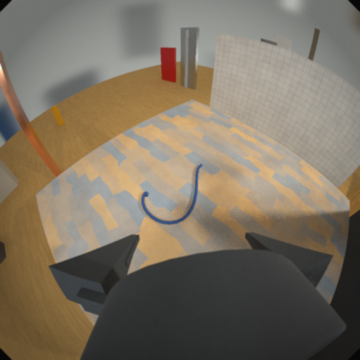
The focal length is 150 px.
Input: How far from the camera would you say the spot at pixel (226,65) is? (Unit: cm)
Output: ~49.0 centimeters
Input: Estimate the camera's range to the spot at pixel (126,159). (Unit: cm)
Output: ~35.8 centimeters
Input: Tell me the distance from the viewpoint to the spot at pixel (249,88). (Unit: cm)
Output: ~49.6 centimeters
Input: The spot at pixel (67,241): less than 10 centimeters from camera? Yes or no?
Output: no
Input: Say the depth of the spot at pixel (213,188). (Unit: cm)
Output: ~30.7 centimeters
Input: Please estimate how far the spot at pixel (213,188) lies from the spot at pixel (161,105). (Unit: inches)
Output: ~86.3 inches
